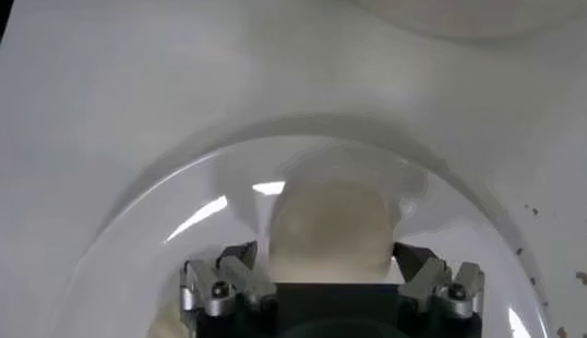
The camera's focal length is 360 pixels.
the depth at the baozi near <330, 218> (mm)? 241
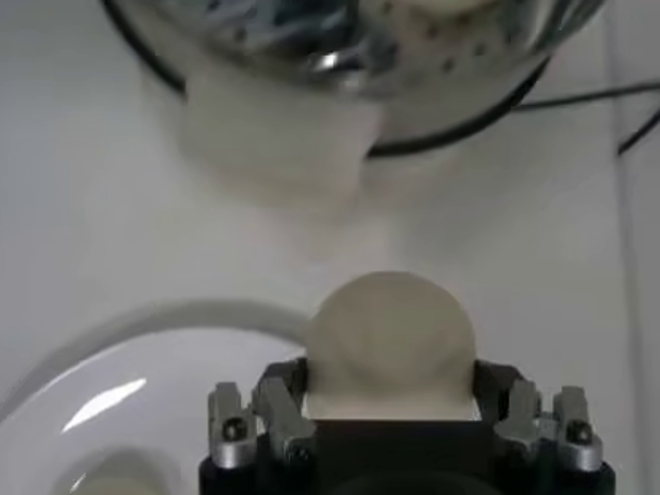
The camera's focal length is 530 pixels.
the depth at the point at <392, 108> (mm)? 242
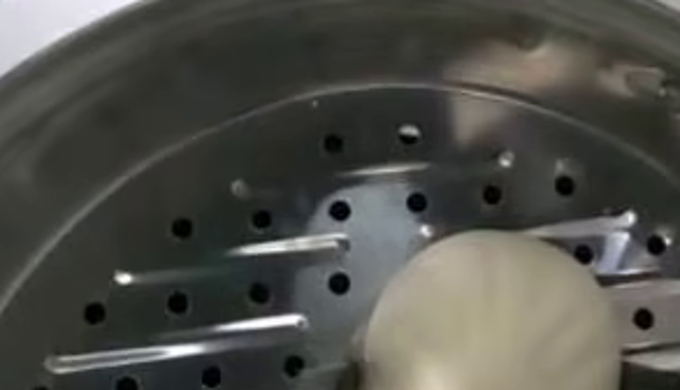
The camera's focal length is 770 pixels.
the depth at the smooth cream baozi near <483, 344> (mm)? 222
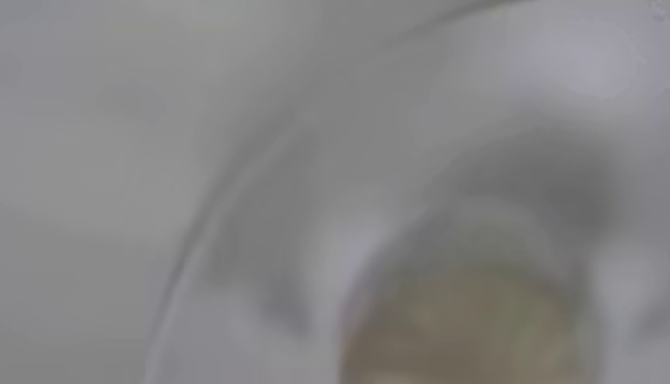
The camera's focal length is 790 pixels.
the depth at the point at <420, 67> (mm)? 261
